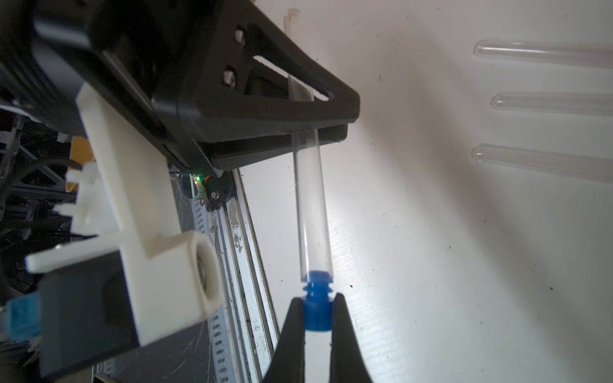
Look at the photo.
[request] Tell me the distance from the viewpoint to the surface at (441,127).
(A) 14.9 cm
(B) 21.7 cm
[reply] B
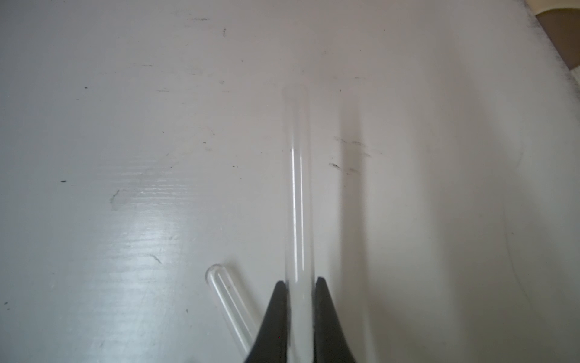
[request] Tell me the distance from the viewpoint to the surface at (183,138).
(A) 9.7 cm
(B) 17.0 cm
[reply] B
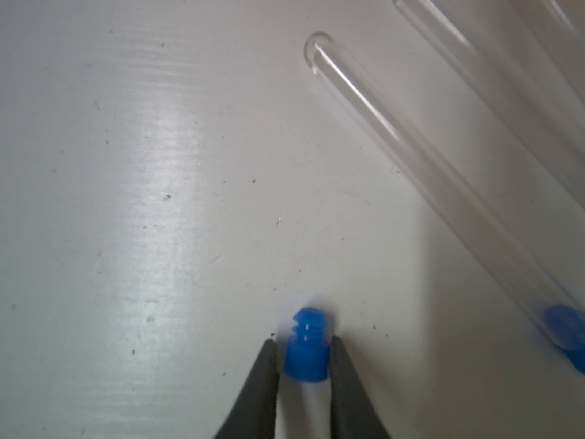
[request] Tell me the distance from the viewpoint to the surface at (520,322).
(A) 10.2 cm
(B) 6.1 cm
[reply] A
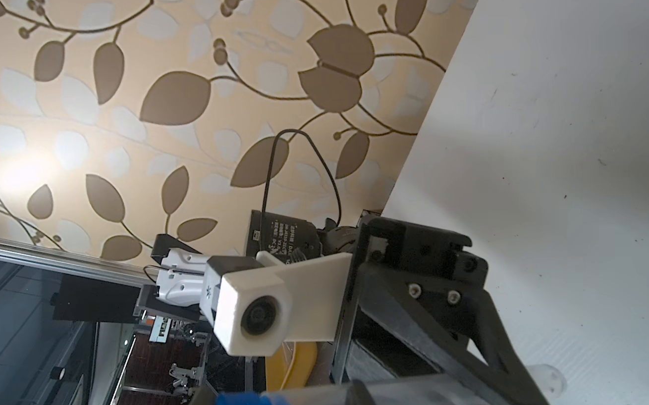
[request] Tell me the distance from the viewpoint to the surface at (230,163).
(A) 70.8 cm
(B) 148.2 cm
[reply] A
